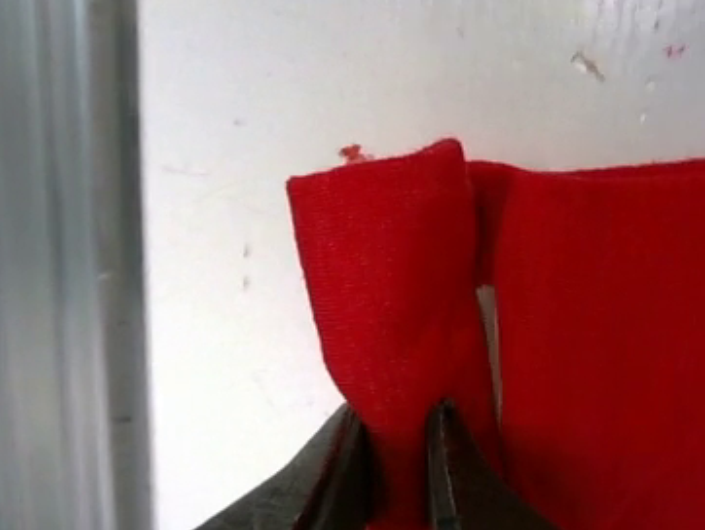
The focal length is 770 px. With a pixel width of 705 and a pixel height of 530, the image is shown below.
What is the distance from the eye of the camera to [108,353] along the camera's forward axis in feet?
0.716

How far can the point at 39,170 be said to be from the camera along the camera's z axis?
0.217m

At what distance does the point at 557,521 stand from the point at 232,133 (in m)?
0.110

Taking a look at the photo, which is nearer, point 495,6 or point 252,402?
point 495,6

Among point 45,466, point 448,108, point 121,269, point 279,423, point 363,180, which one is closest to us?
point 363,180

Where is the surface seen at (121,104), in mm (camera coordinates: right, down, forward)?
(-56, -39, 198)

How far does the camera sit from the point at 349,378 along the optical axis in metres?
0.131

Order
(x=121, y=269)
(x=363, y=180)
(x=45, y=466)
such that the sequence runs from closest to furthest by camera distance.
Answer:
(x=363, y=180) → (x=121, y=269) → (x=45, y=466)

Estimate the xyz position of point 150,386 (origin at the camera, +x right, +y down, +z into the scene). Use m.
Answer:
(-0.055, 0.033, 0.213)

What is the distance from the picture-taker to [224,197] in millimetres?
185

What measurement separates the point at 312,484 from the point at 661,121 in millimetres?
84

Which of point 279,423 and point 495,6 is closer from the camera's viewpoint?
point 495,6

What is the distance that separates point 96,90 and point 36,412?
102mm

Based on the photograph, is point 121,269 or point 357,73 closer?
point 357,73

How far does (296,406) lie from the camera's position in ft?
0.607

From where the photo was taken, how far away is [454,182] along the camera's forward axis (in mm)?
128

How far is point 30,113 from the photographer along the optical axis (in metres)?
0.214

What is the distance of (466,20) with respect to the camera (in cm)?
14.5

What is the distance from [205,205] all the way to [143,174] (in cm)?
2.1

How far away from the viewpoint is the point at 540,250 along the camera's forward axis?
0.131 m

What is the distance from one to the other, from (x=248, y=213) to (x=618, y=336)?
0.092 meters

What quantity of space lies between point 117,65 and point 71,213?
0.043m

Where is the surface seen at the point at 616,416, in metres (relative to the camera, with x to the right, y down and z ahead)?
(0.046, 0.026, 0.128)
